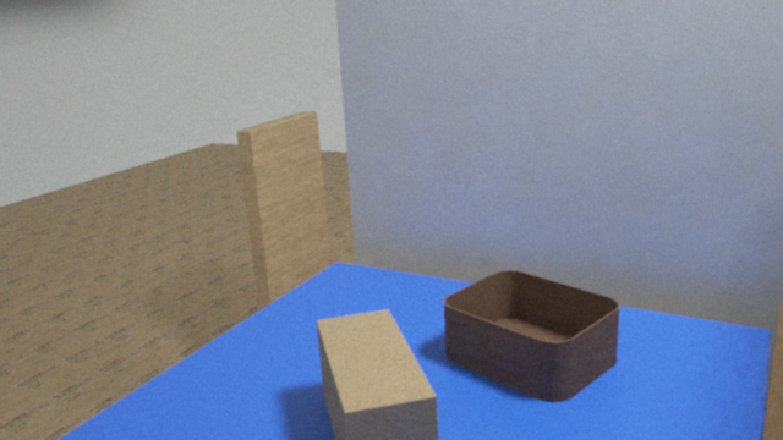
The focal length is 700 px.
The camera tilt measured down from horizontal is 18°.
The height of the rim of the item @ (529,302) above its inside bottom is 7.6 cm.
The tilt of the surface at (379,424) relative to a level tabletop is 90°.
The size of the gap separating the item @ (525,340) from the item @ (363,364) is 8.8 cm.
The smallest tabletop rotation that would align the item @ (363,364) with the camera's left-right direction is 77°.
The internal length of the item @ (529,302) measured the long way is 18.6 cm.
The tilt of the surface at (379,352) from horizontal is 0°.
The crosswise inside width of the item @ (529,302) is 14.9 cm.
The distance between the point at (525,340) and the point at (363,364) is 20.6 cm.
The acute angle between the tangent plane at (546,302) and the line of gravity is 0°.
